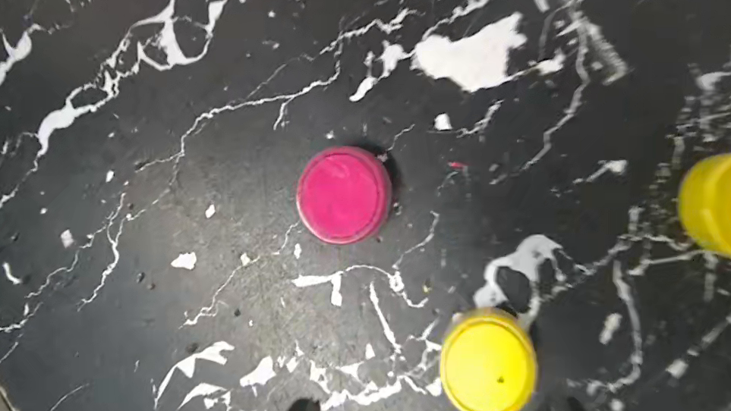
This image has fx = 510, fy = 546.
Is the magenta lid at [345, 188]'s width bigger than 5cm?
No.
Could you estimate how far the magenta lid at [345, 188] is from the camera?
18.0cm.
